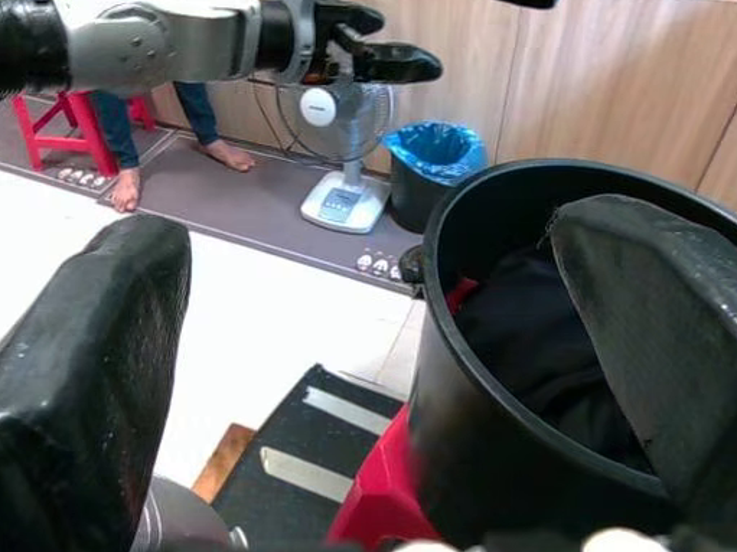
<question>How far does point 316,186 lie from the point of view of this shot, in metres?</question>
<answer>Close to 1.624 metres.</answer>
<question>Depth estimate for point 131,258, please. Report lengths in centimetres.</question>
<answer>7.5 centimetres, roughly.</answer>
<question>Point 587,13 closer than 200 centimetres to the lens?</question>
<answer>Yes.</answer>
